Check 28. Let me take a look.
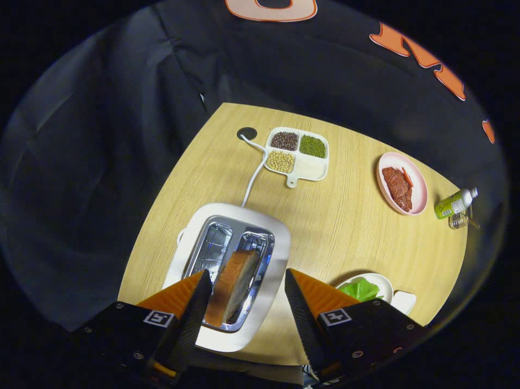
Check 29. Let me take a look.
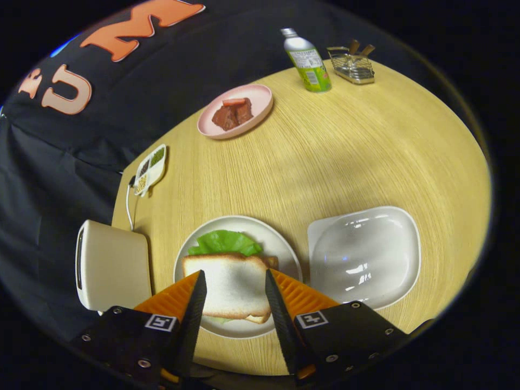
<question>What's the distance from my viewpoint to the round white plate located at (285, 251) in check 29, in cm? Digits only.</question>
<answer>20.1</answer>
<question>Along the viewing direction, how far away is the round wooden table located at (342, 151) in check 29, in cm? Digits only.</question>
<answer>24.5</answer>
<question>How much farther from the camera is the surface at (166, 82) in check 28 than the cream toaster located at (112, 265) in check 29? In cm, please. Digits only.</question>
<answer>29.5</answer>
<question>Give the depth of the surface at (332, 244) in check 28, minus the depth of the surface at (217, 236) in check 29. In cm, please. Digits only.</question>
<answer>9.7</answer>
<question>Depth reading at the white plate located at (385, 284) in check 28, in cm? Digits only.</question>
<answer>27.0</answer>
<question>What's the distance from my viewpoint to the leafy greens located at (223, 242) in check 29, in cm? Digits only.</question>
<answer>24.3</answer>
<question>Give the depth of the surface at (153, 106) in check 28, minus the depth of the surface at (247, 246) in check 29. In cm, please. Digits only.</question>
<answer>33.0</answer>
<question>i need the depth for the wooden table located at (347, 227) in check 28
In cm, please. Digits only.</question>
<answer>36.2</answer>
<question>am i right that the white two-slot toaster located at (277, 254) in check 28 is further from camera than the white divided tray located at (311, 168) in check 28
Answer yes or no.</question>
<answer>No</answer>
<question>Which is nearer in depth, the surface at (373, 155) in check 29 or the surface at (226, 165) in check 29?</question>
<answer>surface at (373, 155) in check 29</answer>
